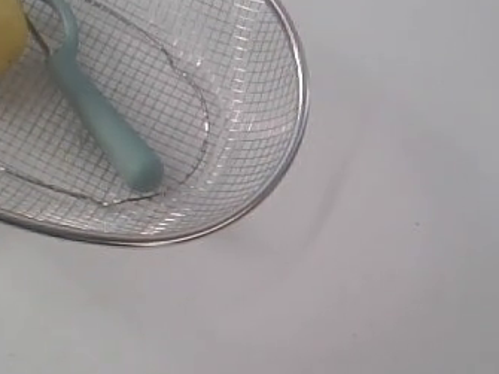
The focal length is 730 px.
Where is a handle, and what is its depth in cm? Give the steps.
Pixel: (125, 149)
Opposite edges: (50, 59), (155, 185)
Apparent span = sqrt((155 - 50)**2 + (185 - 59)**2) = 164 px
Actual span ~ 10.1 cm
Distance from the camera = focal length * actual span / apparent span = 730 * 10.1 / 164 = 45.0 cm
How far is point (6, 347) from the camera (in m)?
0.403
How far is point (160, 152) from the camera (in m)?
0.445
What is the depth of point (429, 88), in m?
0.490
